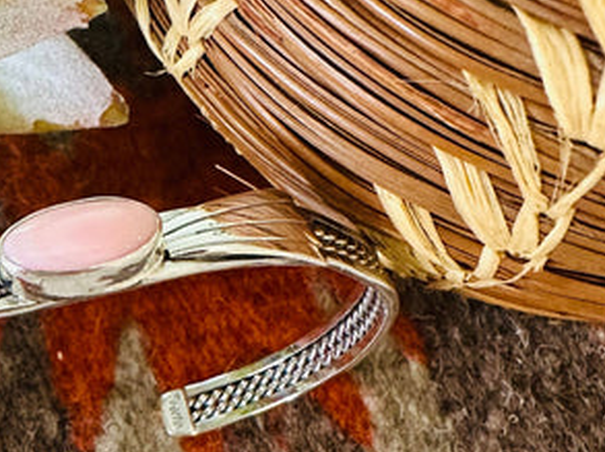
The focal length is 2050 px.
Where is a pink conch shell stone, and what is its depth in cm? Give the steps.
Location: (81, 236)
Endpoints: (3, 250), (157, 221)
Span in pixels = √((157 - 3)² + (250 - 221)²) = 157 px
Actual span ≈ 1.5 cm
Depth = focal length × actual span / span in pixels = 2050 × 1.5 / 157 = 19.6 cm
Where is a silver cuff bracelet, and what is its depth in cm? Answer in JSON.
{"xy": [46, 283], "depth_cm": 19.4}
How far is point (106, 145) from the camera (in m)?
0.250
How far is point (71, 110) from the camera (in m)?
0.205
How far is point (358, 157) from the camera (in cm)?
19.3
